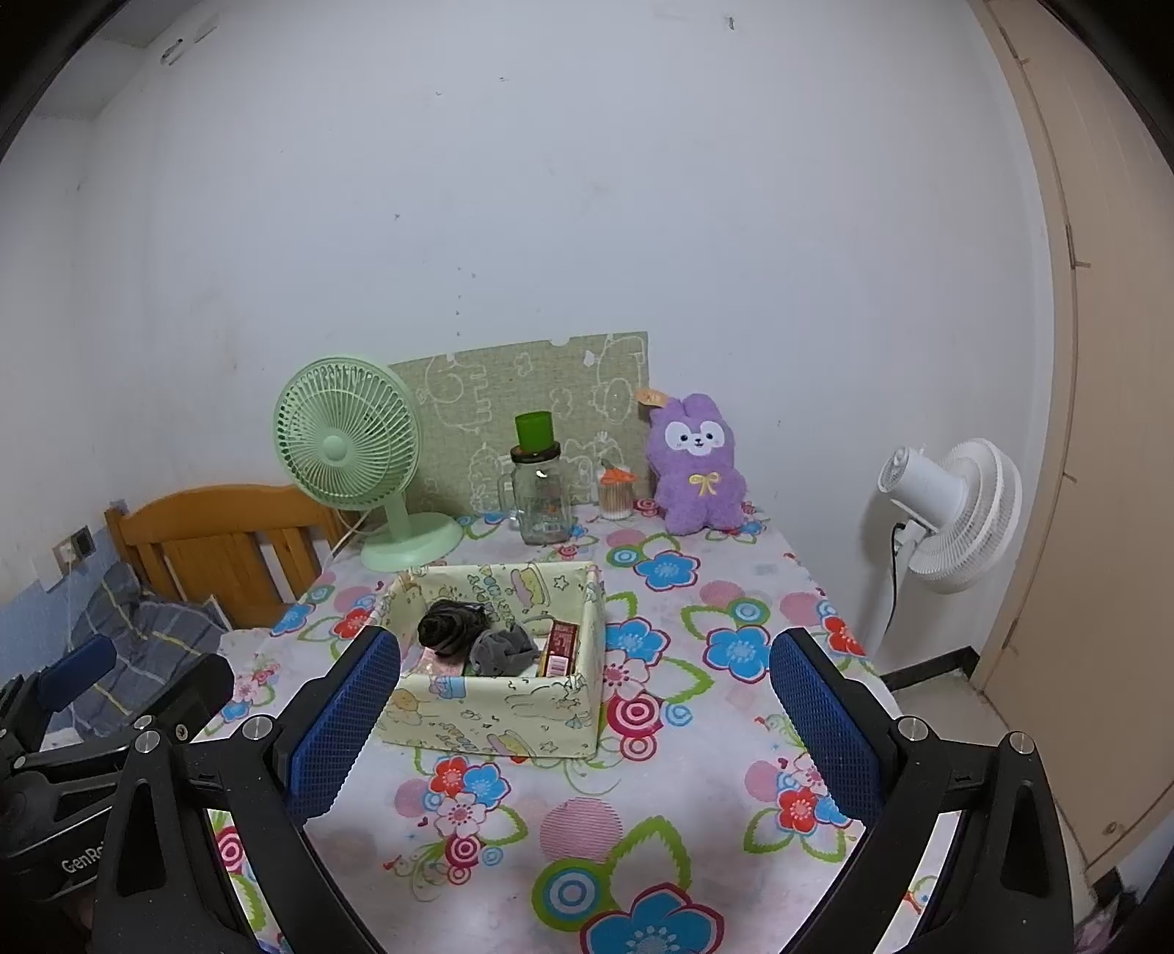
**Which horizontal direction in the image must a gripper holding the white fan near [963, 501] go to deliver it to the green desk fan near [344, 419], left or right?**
left

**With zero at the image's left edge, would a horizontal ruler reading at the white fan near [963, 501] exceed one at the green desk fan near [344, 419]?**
yes

